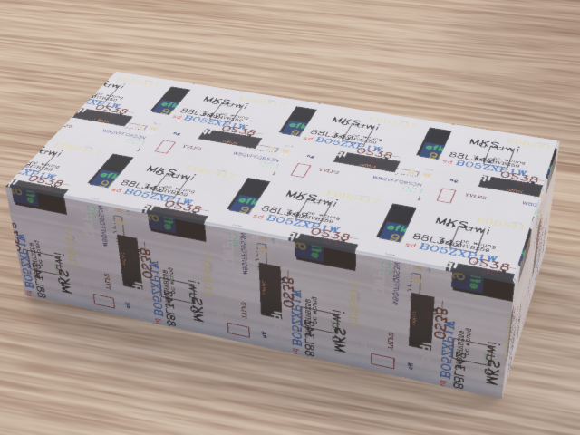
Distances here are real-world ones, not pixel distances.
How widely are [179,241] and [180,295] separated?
0.024 meters

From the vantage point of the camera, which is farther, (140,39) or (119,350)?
(140,39)

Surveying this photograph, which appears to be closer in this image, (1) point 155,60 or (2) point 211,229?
(2) point 211,229

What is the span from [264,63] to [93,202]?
0.203 meters

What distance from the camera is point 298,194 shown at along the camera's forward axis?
1.345 ft

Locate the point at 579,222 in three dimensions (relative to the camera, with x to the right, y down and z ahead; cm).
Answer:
(11.4, 0.2, 47.9)

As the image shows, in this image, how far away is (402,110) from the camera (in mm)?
553

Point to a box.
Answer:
(292,227)

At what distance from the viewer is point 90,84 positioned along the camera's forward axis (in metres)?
0.578

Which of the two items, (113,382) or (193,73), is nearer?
(113,382)

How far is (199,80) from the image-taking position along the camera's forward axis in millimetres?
580

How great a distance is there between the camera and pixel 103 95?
468 mm

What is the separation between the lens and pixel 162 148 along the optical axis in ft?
1.430

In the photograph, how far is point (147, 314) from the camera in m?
0.431

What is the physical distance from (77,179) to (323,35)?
9.06 inches

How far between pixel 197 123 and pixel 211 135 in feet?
0.034

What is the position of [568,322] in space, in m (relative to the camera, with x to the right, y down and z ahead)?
(0.099, 0.037, 0.429)

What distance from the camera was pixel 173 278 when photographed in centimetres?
41.6
